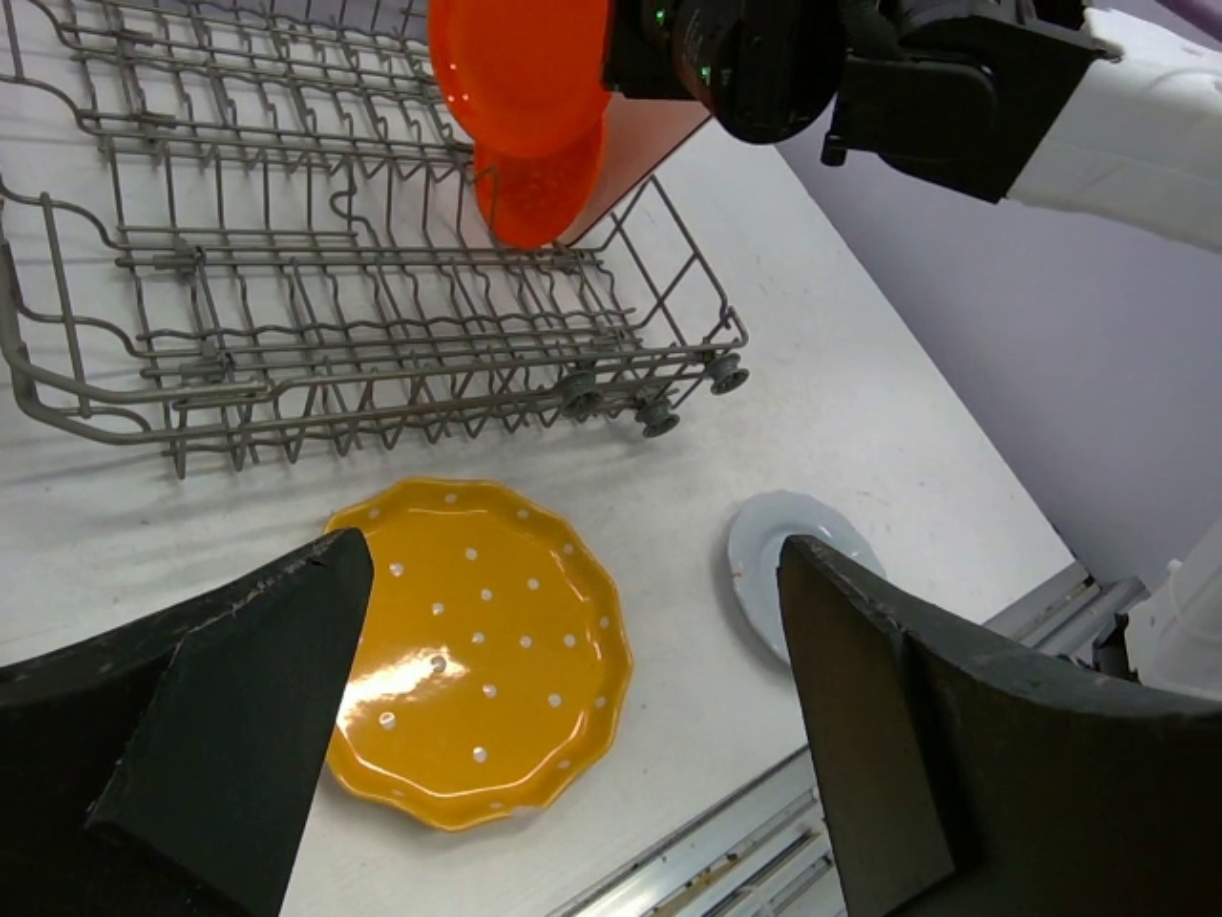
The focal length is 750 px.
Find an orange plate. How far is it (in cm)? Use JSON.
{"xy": [485, 692], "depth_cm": 41.3}
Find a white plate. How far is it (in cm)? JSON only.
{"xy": [770, 516], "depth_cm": 56.5}
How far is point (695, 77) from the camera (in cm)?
29.5
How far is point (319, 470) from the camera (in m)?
0.44
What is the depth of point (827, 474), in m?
0.64
